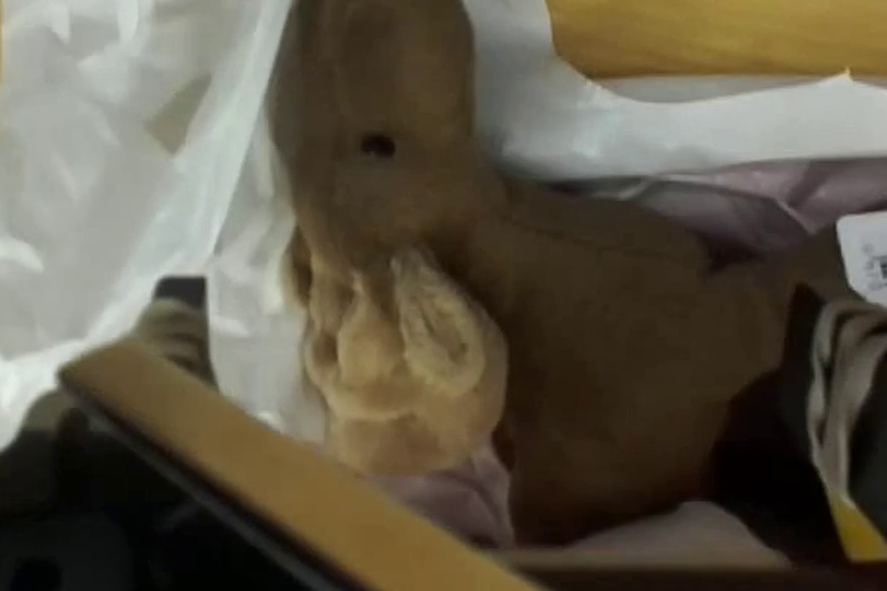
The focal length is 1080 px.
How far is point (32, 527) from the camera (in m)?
0.109
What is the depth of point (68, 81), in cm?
23.3
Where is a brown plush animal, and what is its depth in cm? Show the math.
Location: (530, 317)
Edges: (276, 139), (717, 435)
Apparent size = √((717 - 276)² + (435 - 139)²) = 531 px
Physical size ≈ 11.6 cm
Distance = focal length · physical size / apparent size = 1080 · 11.6 / 531 = 23.6 cm
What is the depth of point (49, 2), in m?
0.236
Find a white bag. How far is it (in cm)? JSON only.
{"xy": [112, 185], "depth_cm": 22.7}
